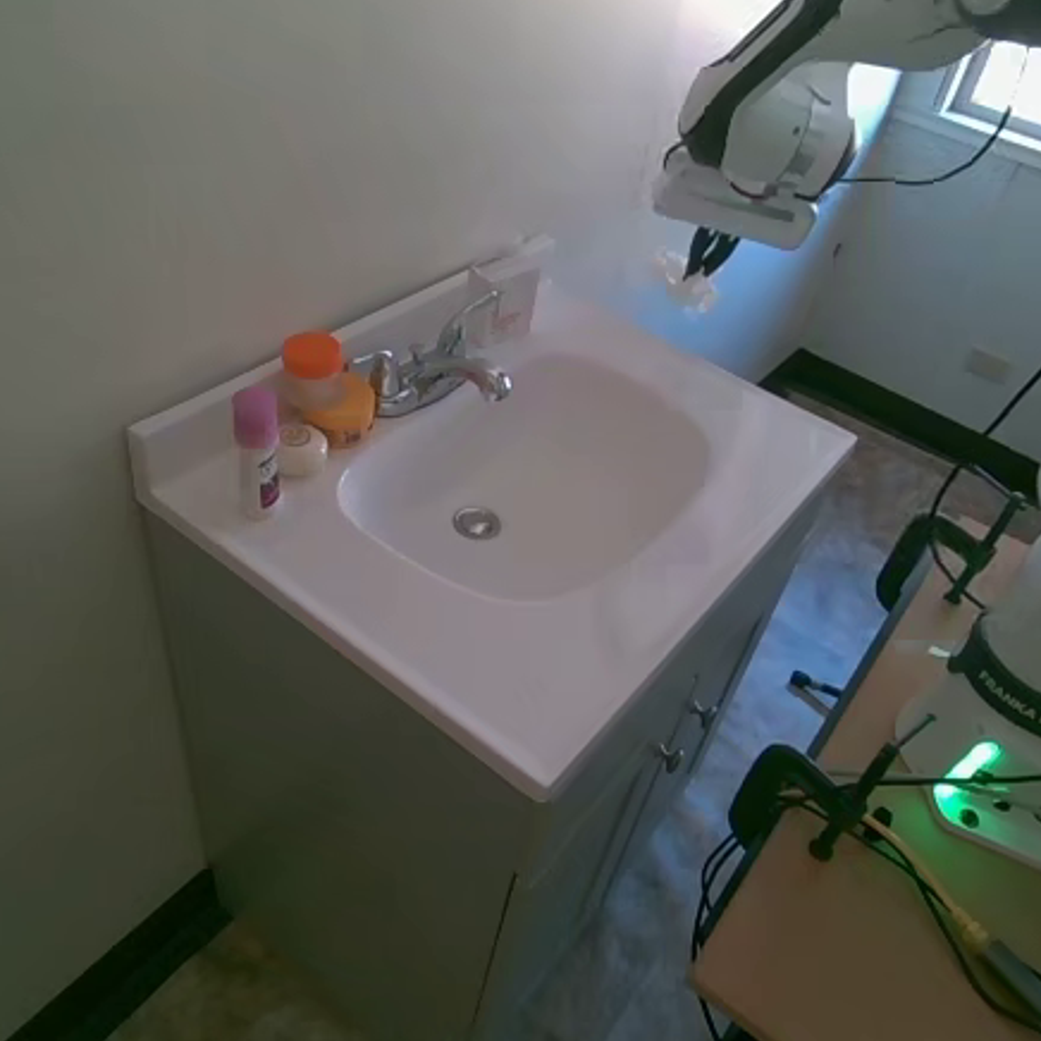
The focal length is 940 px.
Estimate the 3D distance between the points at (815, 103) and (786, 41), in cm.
14.1
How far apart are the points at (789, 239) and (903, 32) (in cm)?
41.3
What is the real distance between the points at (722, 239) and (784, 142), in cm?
24.1
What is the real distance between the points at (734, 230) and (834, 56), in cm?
35.5
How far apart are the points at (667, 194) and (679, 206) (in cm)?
2.3
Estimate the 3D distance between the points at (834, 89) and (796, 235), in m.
0.223
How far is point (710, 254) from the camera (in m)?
1.182
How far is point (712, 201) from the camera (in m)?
1.113
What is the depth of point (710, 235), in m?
1.159
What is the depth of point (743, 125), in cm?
90.8
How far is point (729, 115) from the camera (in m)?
0.895
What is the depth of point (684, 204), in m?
1.117
